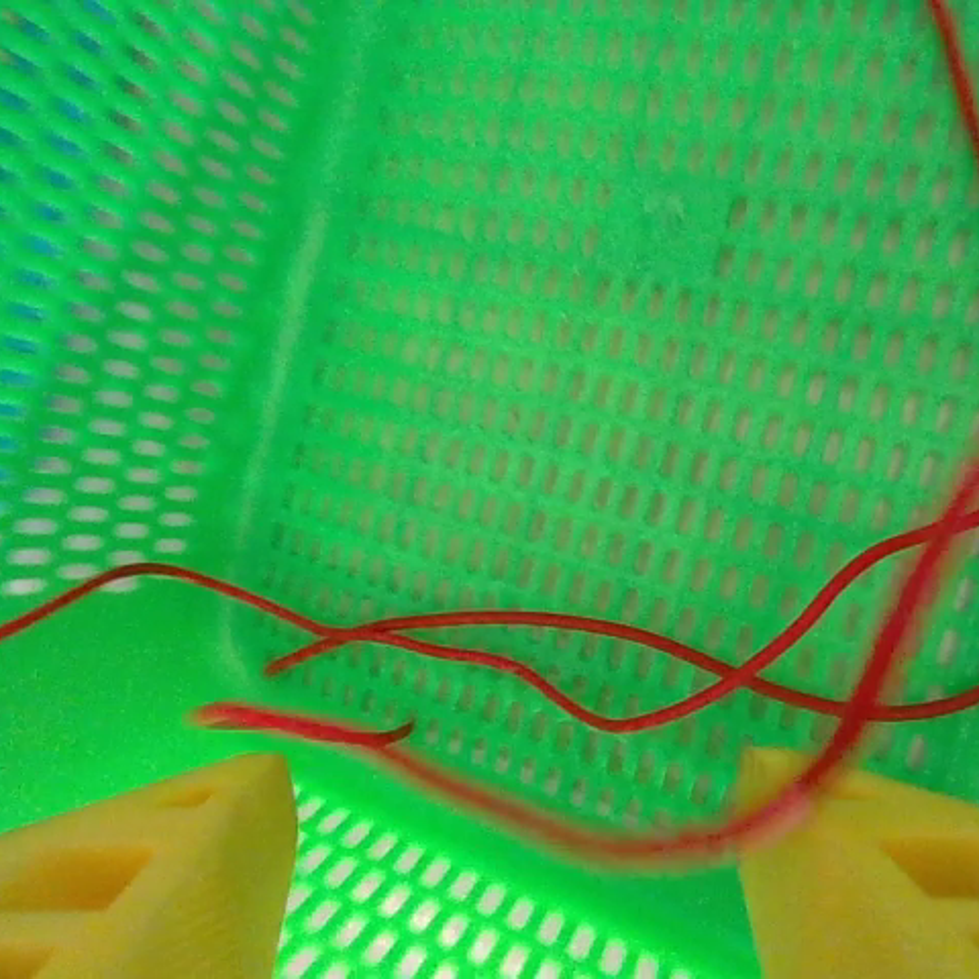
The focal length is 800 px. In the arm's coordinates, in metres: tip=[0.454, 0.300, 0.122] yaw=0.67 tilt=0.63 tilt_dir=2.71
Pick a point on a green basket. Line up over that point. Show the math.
Green basket: at (592, 306)
Going straight down, the gripper lands at: (643, 680)
Offset right in the picture ~ -0.010 m
Offset up in the picture ~ 0.089 m
Picture right, in the arm's axes = (cos(yaw), sin(yaw)) = (cos(0.67), sin(0.67)) = (0.784, 0.621)
Picture up, in the arm's axes = (-sin(yaw), cos(yaw)) = (-0.621, 0.784)
Move = offset right * picture right + offset up * picture up = -0.010 * (0.784, 0.621) + 0.089 * (-0.621, 0.784) = (-0.063, 0.064) m
New position = tip + move = (0.454, 0.300) + (-0.063, 0.064) = (0.391, 0.364) m
Distance to move = sqrt((-0.063)**2 + 0.064**2) = 0.090 m
Lined up already (within 0.02 m)? 0.090 >= 0.02, so no
